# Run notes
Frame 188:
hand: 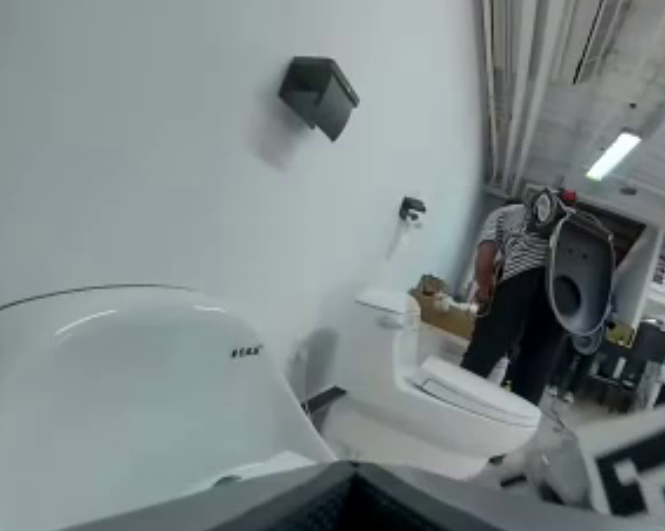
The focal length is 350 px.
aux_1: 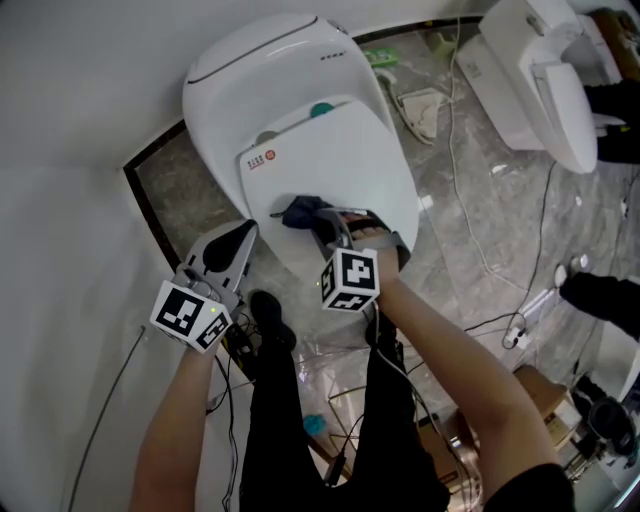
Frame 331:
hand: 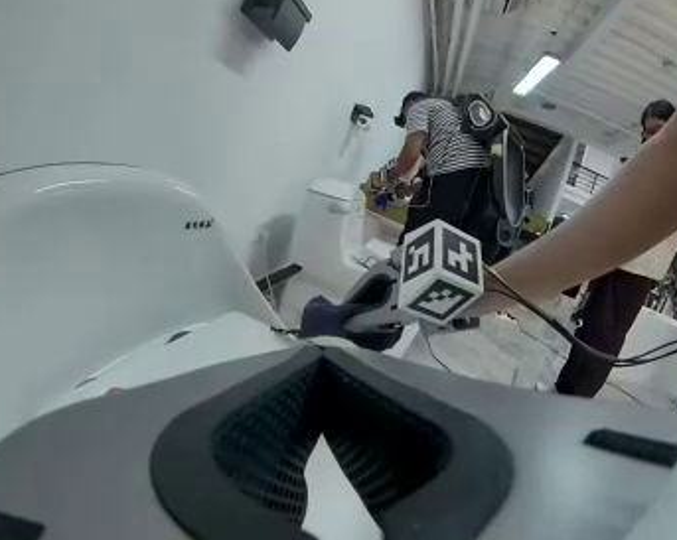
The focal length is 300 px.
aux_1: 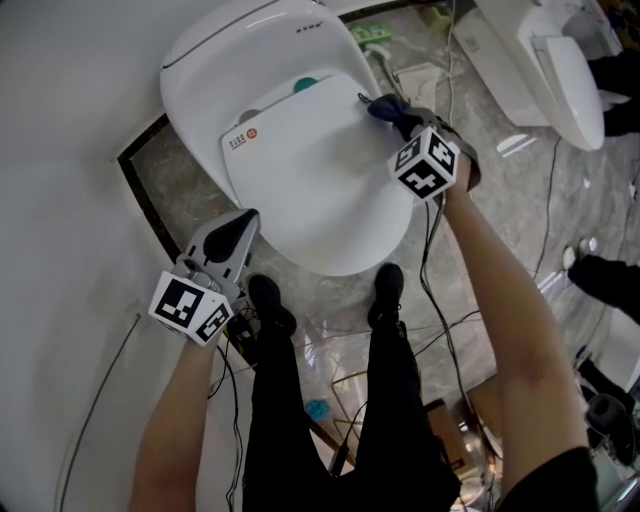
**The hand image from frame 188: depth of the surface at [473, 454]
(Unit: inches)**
38.2 inches

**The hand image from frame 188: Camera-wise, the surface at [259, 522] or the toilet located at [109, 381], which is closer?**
the surface at [259, 522]

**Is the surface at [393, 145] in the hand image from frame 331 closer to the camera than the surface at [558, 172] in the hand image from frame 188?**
yep

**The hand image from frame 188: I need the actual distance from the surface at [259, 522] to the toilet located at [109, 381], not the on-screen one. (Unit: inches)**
9.7 inches

